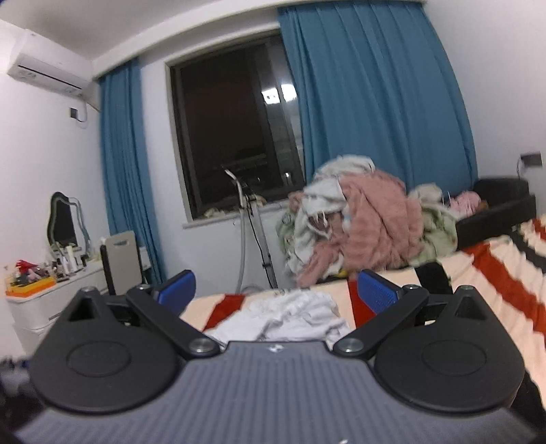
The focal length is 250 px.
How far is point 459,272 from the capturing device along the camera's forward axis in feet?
1.810

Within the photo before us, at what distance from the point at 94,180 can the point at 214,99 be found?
125.7 centimetres

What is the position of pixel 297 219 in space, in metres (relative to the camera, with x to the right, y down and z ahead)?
(0.105, 0.052, 1.385)

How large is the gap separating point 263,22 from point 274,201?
4.898ft

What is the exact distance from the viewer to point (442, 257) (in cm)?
104.2

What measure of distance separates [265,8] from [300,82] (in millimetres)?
708

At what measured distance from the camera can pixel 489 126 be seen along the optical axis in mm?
1266

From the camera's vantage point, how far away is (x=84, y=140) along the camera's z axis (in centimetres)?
165.2

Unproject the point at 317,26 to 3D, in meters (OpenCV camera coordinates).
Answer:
(0.297, -1.402, 1.563)

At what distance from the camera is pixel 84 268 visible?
1.233 metres

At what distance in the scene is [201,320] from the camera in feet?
2.086

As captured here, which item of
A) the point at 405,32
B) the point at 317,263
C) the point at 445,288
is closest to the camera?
the point at 445,288

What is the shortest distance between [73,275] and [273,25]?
2268 mm

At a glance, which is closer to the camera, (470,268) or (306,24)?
(470,268)

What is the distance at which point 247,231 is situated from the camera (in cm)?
170.2

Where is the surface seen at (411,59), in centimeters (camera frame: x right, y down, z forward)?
(102.2, -115.0, 149.8)

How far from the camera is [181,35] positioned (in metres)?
1.627

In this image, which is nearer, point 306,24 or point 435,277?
point 435,277

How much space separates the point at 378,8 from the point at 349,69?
722 mm

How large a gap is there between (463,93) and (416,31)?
0.633 metres

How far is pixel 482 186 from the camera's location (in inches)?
54.50

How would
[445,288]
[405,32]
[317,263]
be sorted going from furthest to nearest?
[405,32], [317,263], [445,288]

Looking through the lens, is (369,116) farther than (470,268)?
Yes
